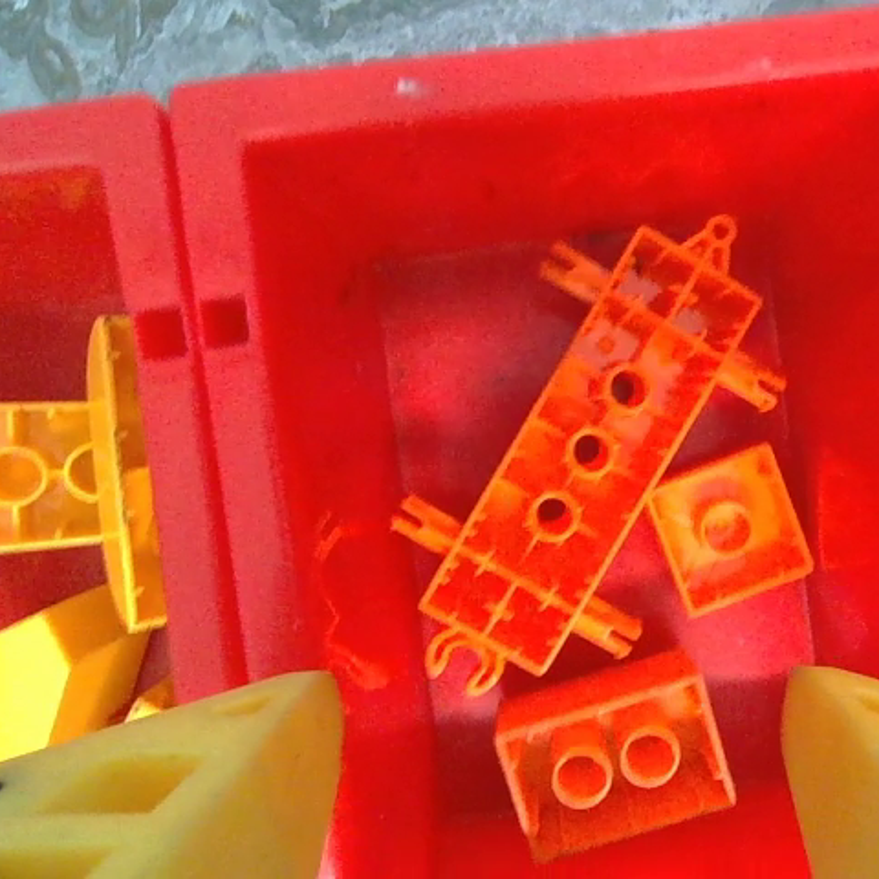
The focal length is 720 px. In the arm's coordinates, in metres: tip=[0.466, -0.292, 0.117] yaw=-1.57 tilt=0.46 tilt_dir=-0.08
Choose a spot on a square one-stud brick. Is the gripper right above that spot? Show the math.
Square one-stud brick: pixel (727, 526)
Where the gripper would land: (547, 605)
Gap right in the image: about 0.043 m
Gap up in the image: about 0.016 m
Image right, in the arm's axes = (cos(yaw), sin(yaw)) = (cos(-1.57), sin(-1.57)) = (0.001, -1.000)
Image up, in the arm's axes = (-sin(yaw), cos(yaw)) = (1.000, 0.001)
Move = gap right * image right + gap up * image up = 0.043 * (0.001, -1.000) + 0.016 * (1.000, 0.001) = (0.016, -0.043) m
Target = tip + move = (0.466, -0.292) + (0.016, -0.043) = (0.482, -0.335) m
Distance to move = sqrt(0.016^2 + (-0.043)^2) = 0.046 m
Lined up (within 0.02 m)? 0.046 >= 0.02, so no
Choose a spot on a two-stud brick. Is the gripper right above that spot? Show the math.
Two-stud brick: pixel (616, 755)
Where the gripper would land: (547, 605)
Gap right in the image: about 0.015 m
Gap up in the image: about -0.035 m
Image right, in the arm's axes = (cos(yaw), sin(yaw)) = (cos(-1.57), sin(-1.57)) = (0.001, -1.000)
Image up, in the arm's axes = (-sin(yaw), cos(yaw)) = (1.000, 0.001)
Move = gap right * image right + gap up * image up = 0.015 * (0.001, -1.000) + (-0.035) * (1.000, 0.001) = (-0.035, -0.015) m
Target = tip + move = (0.466, -0.292) + (-0.035, -0.015) = (0.431, -0.307) m
Distance to move = sqrt((-0.035)^2 + (-0.015)^2) = 0.038 m
Lined up (within 0.02 m)? 0.038 >= 0.02, so no
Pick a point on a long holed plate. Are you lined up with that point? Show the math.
Long holed plate: pixel (592, 449)
Where the gripper would land: (547, 605)
Gap right in the image: about 0.010 m
Gap up in the image: about 0.034 m
Image right, in the arm's axes = (cos(yaw), sin(yaw)) = (cos(-1.57), sin(-1.57)) = (0.001, -1.000)
Image up, in the arm's axes = (-sin(yaw), cos(yaw)) = (1.000, 0.001)
Move = gap right * image right + gap up * image up = 0.010 * (0.001, -1.000) + 0.034 * (1.000, 0.001) = (0.034, -0.010) m
Target = tip + move = (0.466, -0.292) + (0.034, -0.010) = (0.500, -0.302) m
Distance to move = sqrt(0.034^2 + (-0.010)^2) = 0.035 m
Lined up (within 0.02 m)? 0.035 >= 0.02, so no
